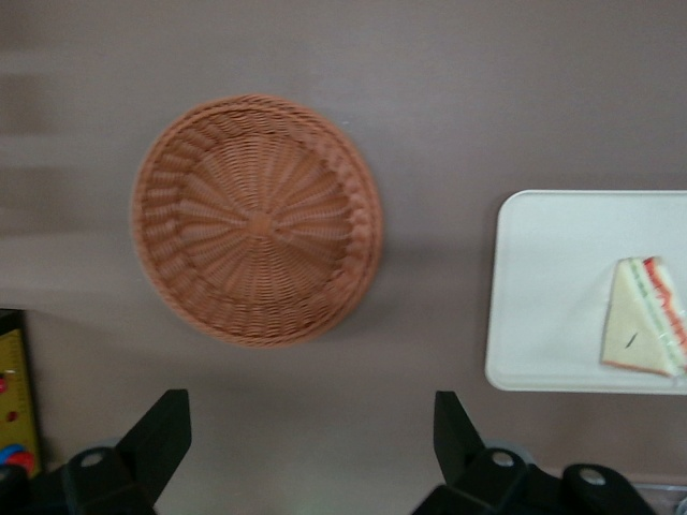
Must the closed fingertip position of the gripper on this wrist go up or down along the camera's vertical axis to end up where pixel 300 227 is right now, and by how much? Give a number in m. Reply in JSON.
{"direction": "up", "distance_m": 0.096}

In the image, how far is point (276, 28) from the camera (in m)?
0.48

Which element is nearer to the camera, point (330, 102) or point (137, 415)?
point (330, 102)

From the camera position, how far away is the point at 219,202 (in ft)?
1.69

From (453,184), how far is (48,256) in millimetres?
543

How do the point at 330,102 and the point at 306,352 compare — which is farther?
the point at 306,352

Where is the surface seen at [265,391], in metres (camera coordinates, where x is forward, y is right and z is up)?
(0.589, -0.115, -0.181)

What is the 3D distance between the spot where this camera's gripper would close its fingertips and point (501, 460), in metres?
0.08

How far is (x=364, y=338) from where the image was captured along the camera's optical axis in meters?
0.56

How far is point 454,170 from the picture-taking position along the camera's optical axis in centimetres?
50.5

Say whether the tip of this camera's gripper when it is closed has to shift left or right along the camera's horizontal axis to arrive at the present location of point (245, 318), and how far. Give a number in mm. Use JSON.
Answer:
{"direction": "left", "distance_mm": 117}

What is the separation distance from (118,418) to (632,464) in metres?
0.74

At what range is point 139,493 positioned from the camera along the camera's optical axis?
3.38 inches

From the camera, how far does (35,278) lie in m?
0.57

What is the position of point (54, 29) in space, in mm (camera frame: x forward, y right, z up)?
(493, -347, 277)

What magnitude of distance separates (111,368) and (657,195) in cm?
75.4

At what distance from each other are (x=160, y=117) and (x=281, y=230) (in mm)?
203

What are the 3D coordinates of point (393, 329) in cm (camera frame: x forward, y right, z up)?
(55.7, 6.3, -8.9)

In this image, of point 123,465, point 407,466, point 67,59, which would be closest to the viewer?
point 123,465

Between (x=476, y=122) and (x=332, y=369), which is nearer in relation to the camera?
(x=476, y=122)

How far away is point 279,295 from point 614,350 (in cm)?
44.5

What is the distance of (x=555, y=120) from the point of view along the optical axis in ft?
1.59

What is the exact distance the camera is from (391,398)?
58.1 centimetres

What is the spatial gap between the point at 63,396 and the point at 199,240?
33.1 centimetres

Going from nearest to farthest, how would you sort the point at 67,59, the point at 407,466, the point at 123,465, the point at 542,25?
the point at 123,465, the point at 542,25, the point at 67,59, the point at 407,466

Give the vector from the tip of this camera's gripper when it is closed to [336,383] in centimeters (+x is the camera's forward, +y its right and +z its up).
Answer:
(41.7, -0.2, -11.6)

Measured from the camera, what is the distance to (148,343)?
582 mm
